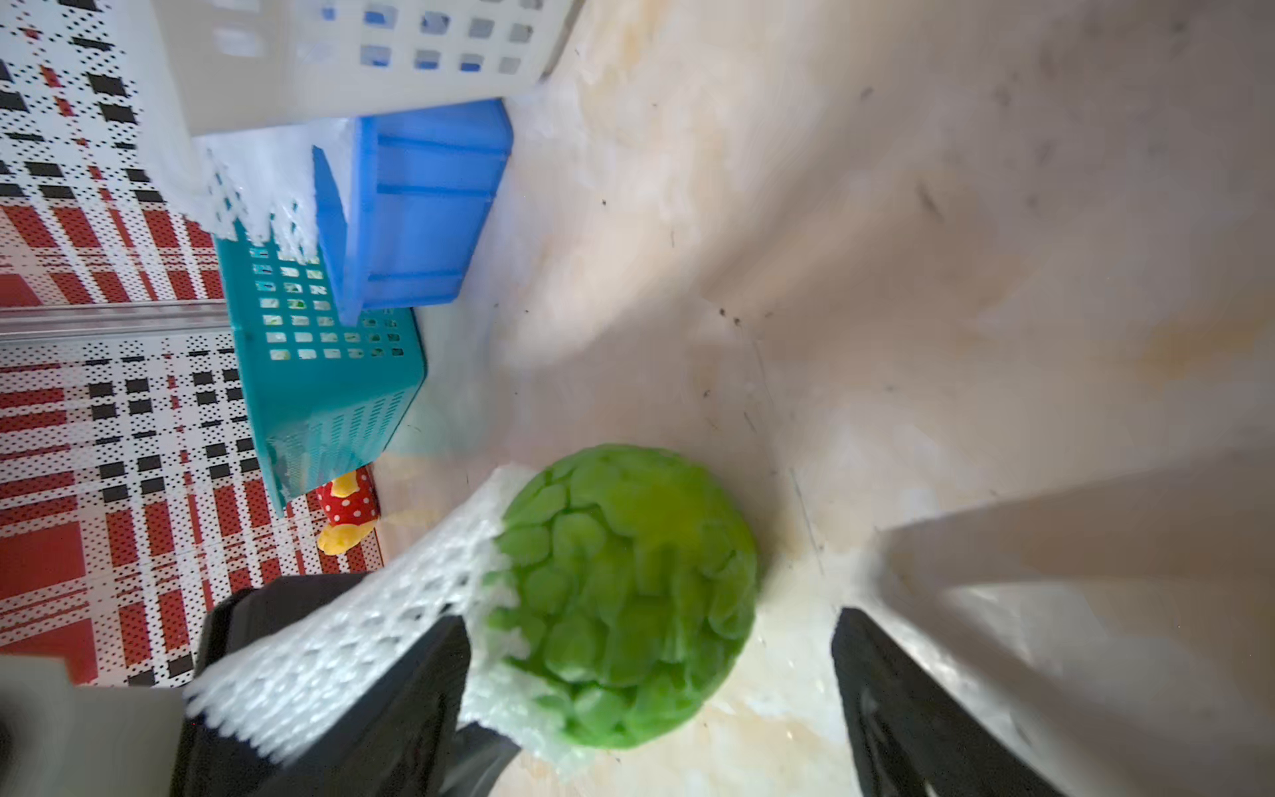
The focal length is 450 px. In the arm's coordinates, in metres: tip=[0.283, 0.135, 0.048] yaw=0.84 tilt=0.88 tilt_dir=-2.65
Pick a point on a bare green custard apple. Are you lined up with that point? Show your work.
Bare green custard apple: pixel (626, 540)
Going straight down, the gripper lands at: (664, 633)
Gap right in the image ≈ -0.010 m
Gap up in the image ≈ 0.018 m
Image right, in the arm's axes = (cos(yaw), sin(yaw)) = (cos(0.84), sin(0.84)) = (0.667, 0.745)
Image up, in the arm's axes = (-sin(yaw), cos(yaw)) = (-0.745, 0.667)
Move = gap right × image right + gap up × image up = -0.010 × (0.667, 0.745) + 0.018 × (-0.745, 0.667) = (-0.020, 0.005) m
New position = tip + move = (0.283, 0.135) + (-0.020, 0.005) = (0.263, 0.140) m
Length of the move = √((-0.020)² + 0.005²) = 0.021 m
Lined up (within 0.02 m)? 0.021 ≥ 0.02, so no
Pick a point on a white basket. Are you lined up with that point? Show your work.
White basket: pixel (250, 62)
Going straight down, the gripper lands at: (664, 633)
Gap right in the image ≈ -0.088 m
Gap up in the image ≈ 0.120 m
Image right, in the arm's axes = (cos(yaw), sin(yaw)) = (cos(0.84), sin(0.84)) = (0.667, 0.745)
Image up, in the arm's axes = (-sin(yaw), cos(yaw)) = (-0.745, 0.667)
Move = gap right × image right + gap up × image up = -0.088 × (0.667, 0.745) + 0.120 × (-0.745, 0.667) = (-0.148, 0.014) m
New position = tip + move = (0.283, 0.135) + (-0.148, 0.014) = (0.135, 0.149) m
Length of the move = √((-0.148)² + 0.014²) = 0.149 m
Lined up (within 0.02 m)? 0.149 ≥ 0.02, so no
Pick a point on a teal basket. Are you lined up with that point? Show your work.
Teal basket: pixel (334, 380)
Going straight down, the gripper lands at: (664, 633)
Gap right in the image ≈ -0.287 m
Gap up in the image ≈ 0.018 m
Image right, in the arm's axes = (cos(yaw), sin(yaw)) = (cos(0.84), sin(0.84)) = (0.667, 0.745)
Image up, in the arm's axes = (-sin(yaw), cos(yaw)) = (-0.745, 0.667)
Move = gap right × image right + gap up × image up = -0.287 × (0.667, 0.745) + 0.018 × (-0.745, 0.667) = (-0.205, -0.202) m
New position = tip + move = (0.283, 0.135) + (-0.205, -0.202) = (0.078, -0.067) m
Length of the move = √((-0.205)² + (-0.202)²) = 0.288 m
Lined up (within 0.02 m)? 0.288 ≥ 0.02, so no
